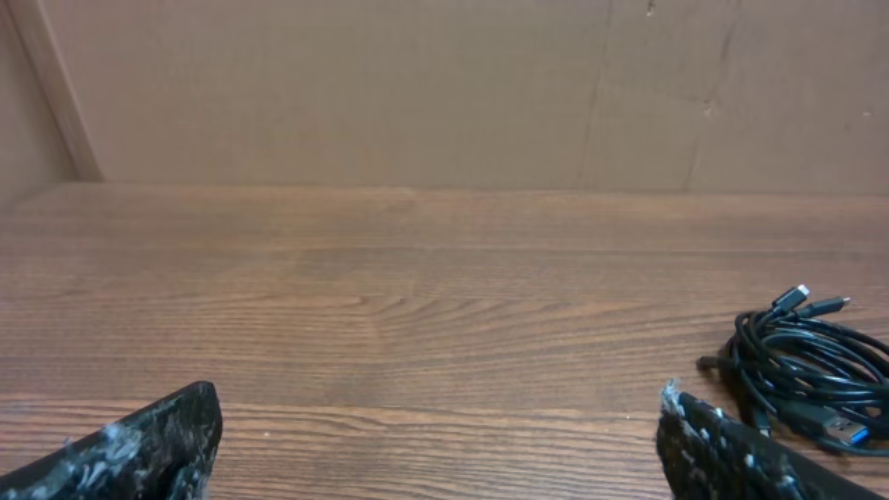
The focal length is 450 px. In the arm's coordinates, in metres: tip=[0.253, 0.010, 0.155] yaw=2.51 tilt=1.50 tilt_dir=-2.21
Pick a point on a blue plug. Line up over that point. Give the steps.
Blue plug: pixel (854, 438)
Where the gripper would land: below the picture
Gap right in the picture ≈ 0.250 m
Gap up in the picture ≈ 0.109 m
Picture right, in the arm's axes = (cos(yaw), sin(yaw)) = (cos(2.51), sin(2.51)) = (-0.807, 0.590)
Picture up, in the arm's axes = (-sin(yaw), cos(yaw)) = (-0.590, -0.807)
Move = gap right * picture right + gap up * picture up = 0.250 * (-0.807, 0.590) + 0.109 * (-0.590, -0.807) = (-0.266, 0.060) m
Goal = tip + move = (0.253, 0.010) + (-0.266, 0.060) = (-0.013, 0.070) m
Distance to move = sqrt((-0.266)^2 + 0.060^2) = 0.273 m
Lined up already (within 0.02 m)? 0.273 >= 0.02, so no
